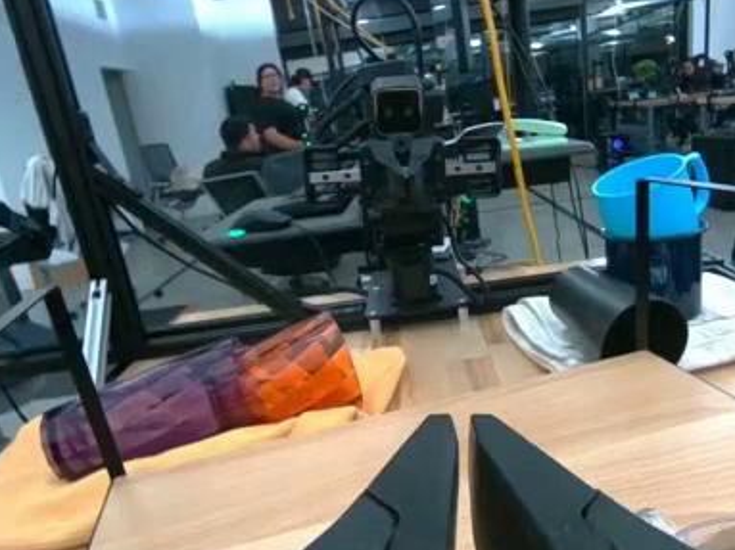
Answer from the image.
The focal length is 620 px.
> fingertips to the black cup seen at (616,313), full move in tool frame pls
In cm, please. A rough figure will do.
16 right, 11 down, 39 forward
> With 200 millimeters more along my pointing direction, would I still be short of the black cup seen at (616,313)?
Yes
